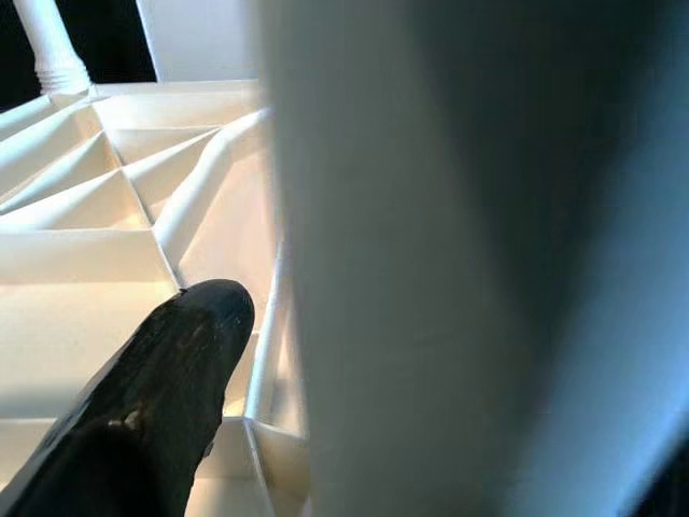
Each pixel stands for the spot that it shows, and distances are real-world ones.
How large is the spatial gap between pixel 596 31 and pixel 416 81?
1.25 inches

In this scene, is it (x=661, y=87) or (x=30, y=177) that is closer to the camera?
(x=661, y=87)

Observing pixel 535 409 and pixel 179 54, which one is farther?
pixel 179 54

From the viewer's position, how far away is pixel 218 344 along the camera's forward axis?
0.238 feet

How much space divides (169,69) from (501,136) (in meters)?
0.642

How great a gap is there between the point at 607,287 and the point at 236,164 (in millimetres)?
271

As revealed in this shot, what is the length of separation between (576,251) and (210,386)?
0.205ft

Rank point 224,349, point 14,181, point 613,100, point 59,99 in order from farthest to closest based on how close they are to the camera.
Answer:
point 59,99 → point 14,181 → point 224,349 → point 613,100

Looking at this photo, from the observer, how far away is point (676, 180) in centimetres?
7.0

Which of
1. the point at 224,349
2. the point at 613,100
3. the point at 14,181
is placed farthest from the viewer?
the point at 14,181

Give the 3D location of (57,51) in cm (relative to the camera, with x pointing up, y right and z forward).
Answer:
(20.7, -29.3, 44.5)

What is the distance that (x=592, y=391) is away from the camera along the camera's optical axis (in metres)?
0.068

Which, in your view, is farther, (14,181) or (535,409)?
(14,181)

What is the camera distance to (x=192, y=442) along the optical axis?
70 mm

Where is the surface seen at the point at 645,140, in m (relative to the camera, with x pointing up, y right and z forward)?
(0.015, 0.040, 0.056)

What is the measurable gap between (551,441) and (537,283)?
0.035 meters

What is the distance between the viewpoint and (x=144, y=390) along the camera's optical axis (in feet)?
0.205

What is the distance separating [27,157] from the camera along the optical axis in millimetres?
335

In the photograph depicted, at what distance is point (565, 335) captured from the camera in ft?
0.226

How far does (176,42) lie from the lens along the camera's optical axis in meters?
0.579

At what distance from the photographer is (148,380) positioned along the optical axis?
0.209 ft

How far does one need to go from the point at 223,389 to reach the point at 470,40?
0.076 metres

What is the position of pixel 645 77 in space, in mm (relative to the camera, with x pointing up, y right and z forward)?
(22, 38, 54)
